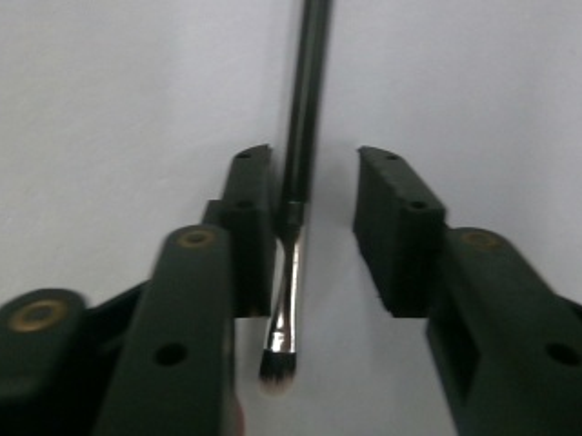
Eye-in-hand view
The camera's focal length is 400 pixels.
the spot at x=255, y=31 z-depth (mm): 118
sensor-to-spot at x=495, y=209 distance (mm): 123
lens-to-spot at x=166, y=109 distance (mm): 119
estimated 3D distance, the spot at x=60, y=57 to the spot at x=255, y=31 (mm): 58
true distance the spot at x=100, y=240 to the spot at x=495, y=209 (mm): 122
estimated depth of the spot at x=390, y=406 (mm): 125
viewer distance to the spot at x=100, y=240 (mm): 120
